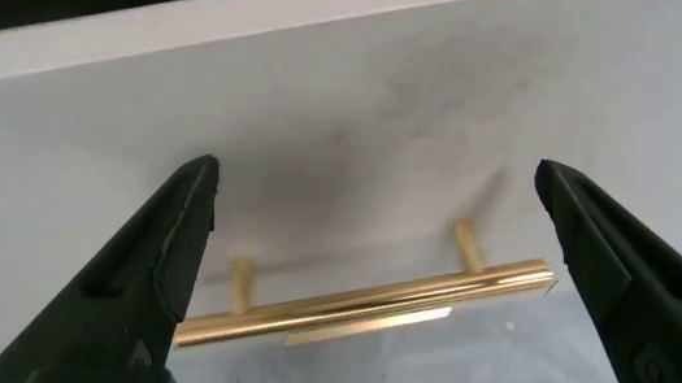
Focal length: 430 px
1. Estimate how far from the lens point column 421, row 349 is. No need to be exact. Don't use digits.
Sixty centimetres.
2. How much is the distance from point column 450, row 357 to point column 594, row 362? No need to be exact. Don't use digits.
Nineteen centimetres.
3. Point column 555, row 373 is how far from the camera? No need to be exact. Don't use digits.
Fifty-six centimetres.
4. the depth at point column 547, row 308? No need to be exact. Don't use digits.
Sixty-one centimetres.
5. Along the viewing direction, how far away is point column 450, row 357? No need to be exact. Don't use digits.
Fifty-nine centimetres.
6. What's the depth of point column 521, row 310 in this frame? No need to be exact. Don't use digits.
Sixty-one centimetres.
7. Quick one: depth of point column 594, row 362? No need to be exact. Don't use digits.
Fifty-six centimetres.
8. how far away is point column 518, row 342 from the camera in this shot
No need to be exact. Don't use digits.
Fifty-nine centimetres.
